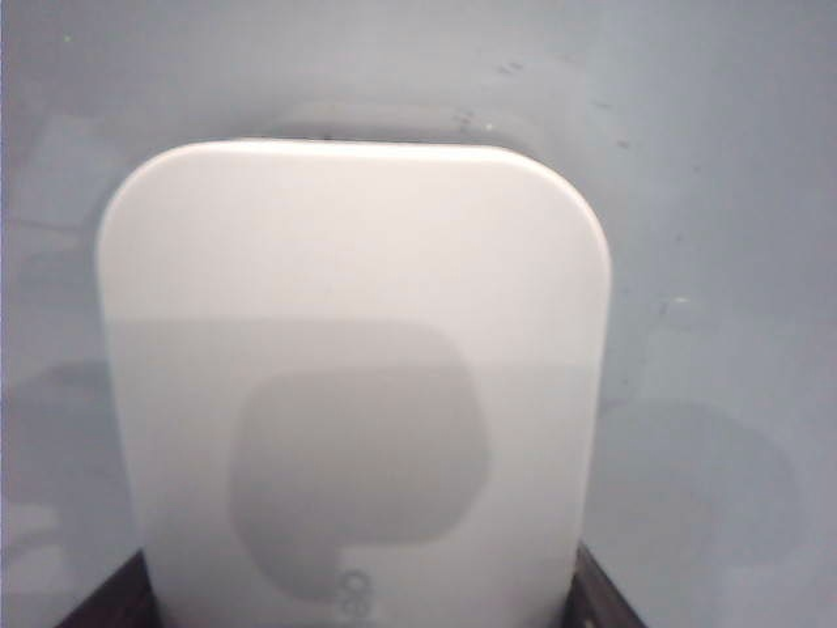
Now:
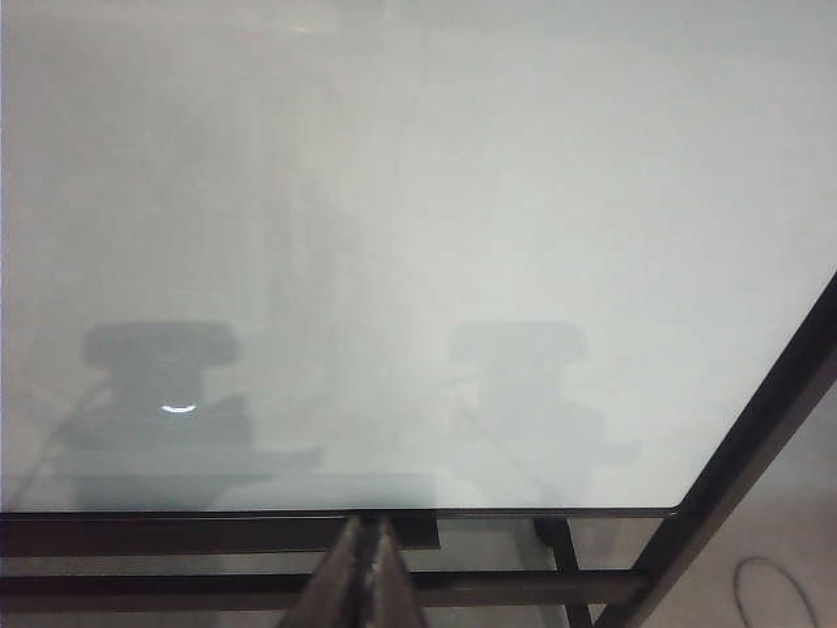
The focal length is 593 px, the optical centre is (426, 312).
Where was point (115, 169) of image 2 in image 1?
out of view
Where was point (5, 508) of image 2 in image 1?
out of view
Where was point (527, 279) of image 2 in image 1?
out of view
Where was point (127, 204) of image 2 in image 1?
out of view
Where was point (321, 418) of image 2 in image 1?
out of view
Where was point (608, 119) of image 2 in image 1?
out of view
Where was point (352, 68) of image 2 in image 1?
out of view
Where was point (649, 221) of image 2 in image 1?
out of view
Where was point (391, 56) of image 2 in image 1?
out of view
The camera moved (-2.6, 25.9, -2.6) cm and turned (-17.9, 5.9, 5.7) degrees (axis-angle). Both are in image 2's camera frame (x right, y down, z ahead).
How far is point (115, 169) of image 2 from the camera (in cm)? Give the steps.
Match in image 1: out of view, so can't triangulate
Depth by eye: about 29.6 cm
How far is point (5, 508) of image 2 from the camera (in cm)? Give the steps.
Match in image 1: out of view, so can't triangulate
Depth by eye: about 47.1 cm
